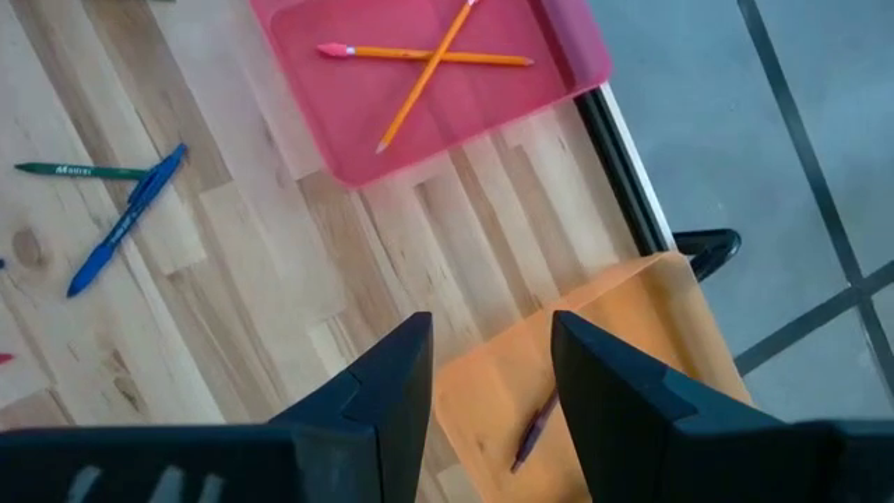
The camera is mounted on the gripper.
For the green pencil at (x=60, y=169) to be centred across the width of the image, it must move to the right.
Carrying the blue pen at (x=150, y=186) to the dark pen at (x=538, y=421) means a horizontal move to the right in the frame.
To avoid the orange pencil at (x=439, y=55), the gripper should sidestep right.
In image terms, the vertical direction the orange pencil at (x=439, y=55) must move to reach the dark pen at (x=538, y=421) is down.
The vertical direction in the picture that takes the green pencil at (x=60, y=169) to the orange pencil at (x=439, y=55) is up.
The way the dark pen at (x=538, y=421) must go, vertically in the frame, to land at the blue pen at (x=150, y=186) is up.
